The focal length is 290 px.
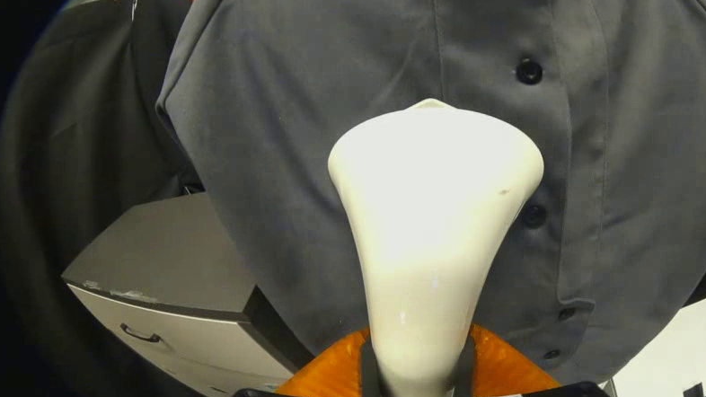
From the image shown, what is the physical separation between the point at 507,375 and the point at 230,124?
19.4cm

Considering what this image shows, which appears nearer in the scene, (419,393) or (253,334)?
(419,393)

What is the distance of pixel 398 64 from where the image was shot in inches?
5.50

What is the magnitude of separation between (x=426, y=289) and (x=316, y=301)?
5.03 inches

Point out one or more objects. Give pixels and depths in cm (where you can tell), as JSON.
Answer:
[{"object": "garment steamer", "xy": [431, 230]}, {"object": "hanging grey shirt", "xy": [337, 95], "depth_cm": 15.1}]

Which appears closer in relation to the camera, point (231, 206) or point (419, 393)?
point (419, 393)

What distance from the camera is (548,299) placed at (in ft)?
0.563

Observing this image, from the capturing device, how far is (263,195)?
179 mm

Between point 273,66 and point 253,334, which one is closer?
point 273,66

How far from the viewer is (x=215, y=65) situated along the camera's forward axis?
14.8 centimetres

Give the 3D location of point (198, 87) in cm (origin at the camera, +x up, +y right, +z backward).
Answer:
(7.4, -9.6, -14.7)

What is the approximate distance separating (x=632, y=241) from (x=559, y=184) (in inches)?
3.78

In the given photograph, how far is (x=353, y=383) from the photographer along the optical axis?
0.084 metres

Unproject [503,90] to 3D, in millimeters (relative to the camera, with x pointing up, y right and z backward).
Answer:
(67, 76, -130)

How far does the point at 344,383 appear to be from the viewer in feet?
0.275

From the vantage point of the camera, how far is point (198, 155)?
0.527ft

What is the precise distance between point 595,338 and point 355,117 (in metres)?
0.309

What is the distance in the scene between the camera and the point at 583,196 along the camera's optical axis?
0.471 feet
